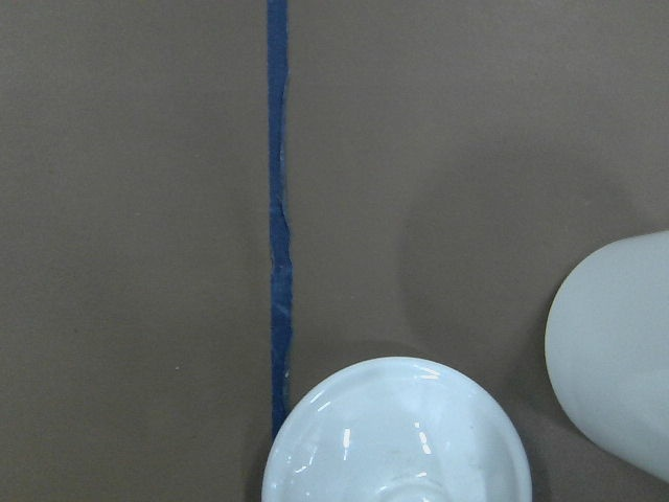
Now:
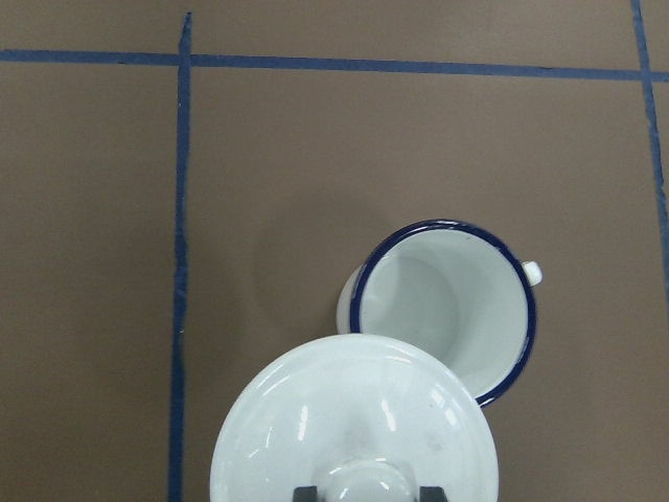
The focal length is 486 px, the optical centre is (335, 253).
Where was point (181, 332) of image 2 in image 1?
[285, 374]
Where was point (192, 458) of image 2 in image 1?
out of view
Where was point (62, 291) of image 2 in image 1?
[91, 308]
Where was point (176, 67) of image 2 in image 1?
out of view
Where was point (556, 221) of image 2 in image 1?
out of view
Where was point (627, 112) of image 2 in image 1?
out of view
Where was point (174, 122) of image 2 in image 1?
[261, 28]
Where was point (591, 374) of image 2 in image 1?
out of view
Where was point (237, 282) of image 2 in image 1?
[374, 290]
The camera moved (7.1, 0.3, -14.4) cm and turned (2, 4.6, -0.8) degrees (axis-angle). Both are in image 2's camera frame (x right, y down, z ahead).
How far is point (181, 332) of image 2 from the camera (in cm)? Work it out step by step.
Same point in image 1: (285, 374)
Lens distortion: small
Corrected for the turn = (285, 374) rotated by (-2, -4.6, 0.8) degrees = (243, 393)
Parallax in x = 243 - 181 = 62 px
Pixels from centre = 243 - 335 = -92 px
Depth = (focal length × move right - pixels from centre × move ahead) / parallax = (486 × 7.1 - (-92) × (-14.4)) / 62 = (3450.6 - 1324.8) / 62 = 2125.8 / 62 = 34.3 cm
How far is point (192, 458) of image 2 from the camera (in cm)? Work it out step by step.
Same point in image 1: out of view, so can't triangulate
Depth ≈ 33.9 cm
